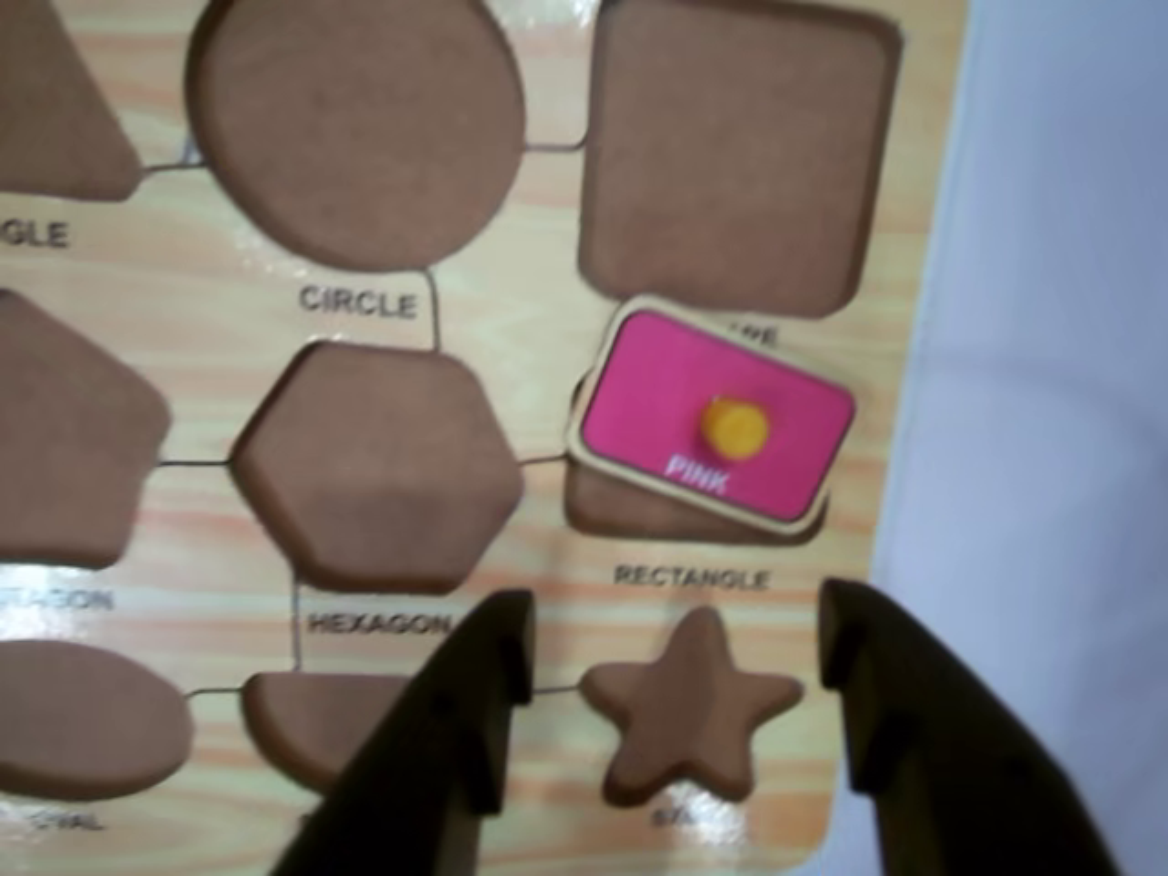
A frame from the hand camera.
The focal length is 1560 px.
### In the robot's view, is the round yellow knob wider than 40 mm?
no

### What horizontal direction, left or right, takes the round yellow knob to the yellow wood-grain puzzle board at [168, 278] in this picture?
left

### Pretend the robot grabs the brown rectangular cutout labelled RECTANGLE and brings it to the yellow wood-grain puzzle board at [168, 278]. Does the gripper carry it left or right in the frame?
left

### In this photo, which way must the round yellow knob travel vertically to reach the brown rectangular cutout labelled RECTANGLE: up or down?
up

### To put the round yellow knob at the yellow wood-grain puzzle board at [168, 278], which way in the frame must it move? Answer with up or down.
up

